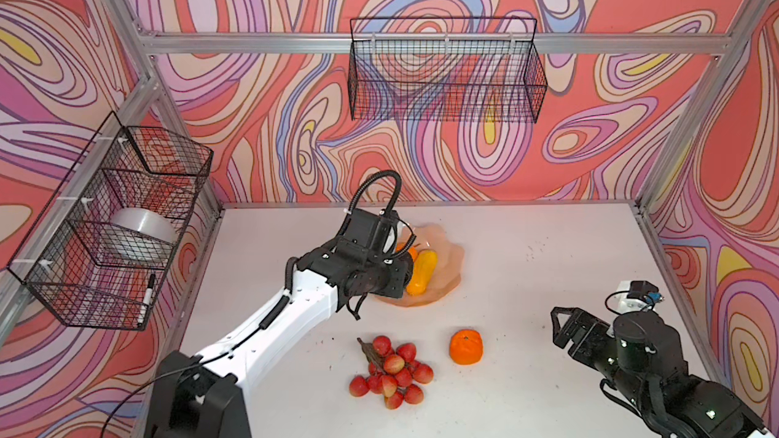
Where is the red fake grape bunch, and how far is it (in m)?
(394, 373), 0.864 m
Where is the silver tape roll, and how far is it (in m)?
(137, 227), 0.754 m
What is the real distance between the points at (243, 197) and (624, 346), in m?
1.05
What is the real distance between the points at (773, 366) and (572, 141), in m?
0.63
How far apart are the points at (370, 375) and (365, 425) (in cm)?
9.4
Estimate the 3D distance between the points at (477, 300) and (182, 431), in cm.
71.1
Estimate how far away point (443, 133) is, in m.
1.13
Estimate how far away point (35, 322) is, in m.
0.68
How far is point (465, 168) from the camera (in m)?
1.20
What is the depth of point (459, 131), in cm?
111.5
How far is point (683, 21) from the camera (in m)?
0.93
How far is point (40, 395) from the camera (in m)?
0.68
